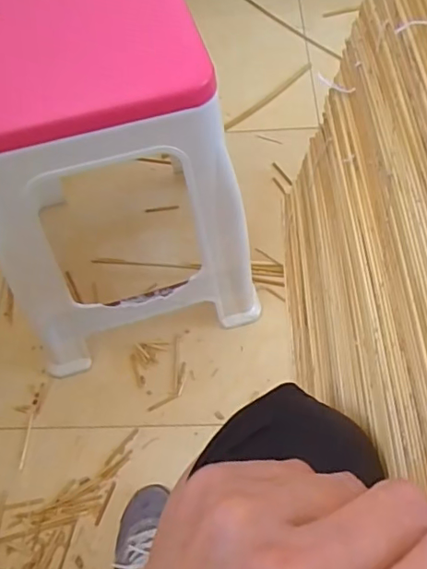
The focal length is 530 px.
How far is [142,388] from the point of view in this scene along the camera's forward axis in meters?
0.799

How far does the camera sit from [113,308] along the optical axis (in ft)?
2.369

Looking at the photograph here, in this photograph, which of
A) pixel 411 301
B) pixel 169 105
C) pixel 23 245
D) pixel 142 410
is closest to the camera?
pixel 411 301

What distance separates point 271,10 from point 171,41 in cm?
78.6

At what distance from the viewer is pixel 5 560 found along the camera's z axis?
69.3cm

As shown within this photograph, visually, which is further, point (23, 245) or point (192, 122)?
point (23, 245)

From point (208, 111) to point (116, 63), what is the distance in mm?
149

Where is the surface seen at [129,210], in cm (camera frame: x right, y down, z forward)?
(-16.1, -14.1, 99.4)

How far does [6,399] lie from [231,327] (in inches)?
14.07

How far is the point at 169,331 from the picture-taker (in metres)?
0.839

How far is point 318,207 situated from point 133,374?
1.513 feet

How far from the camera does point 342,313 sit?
0.400 m

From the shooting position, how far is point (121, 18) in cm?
59.6

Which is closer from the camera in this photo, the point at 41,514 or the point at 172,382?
the point at 41,514

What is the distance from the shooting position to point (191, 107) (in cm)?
52.0

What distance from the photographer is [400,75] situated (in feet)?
0.947

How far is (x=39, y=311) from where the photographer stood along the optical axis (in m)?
0.678

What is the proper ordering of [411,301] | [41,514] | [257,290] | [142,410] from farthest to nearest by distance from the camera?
[257,290] > [142,410] > [41,514] > [411,301]

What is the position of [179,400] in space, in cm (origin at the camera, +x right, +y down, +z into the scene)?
(-5.2, 17.4, 79.7)

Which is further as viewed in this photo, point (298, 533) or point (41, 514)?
point (41, 514)

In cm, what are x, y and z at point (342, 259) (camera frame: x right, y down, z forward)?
(9.7, -1.9, 39.7)

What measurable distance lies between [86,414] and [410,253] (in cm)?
61.0

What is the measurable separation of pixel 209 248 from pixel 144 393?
0.858 ft
